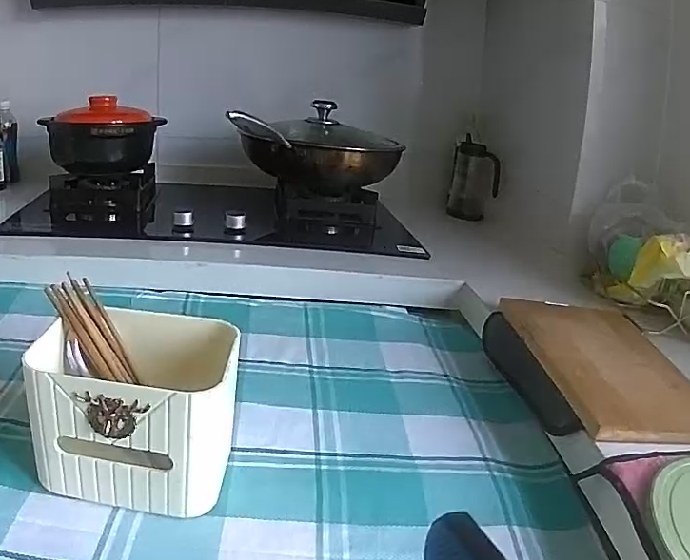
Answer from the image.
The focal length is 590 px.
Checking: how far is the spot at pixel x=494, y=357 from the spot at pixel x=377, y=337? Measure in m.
0.164
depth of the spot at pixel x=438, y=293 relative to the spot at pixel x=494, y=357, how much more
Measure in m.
0.152
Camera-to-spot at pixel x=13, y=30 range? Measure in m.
1.144
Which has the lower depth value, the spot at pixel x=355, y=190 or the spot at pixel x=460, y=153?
spot at pixel x=355, y=190
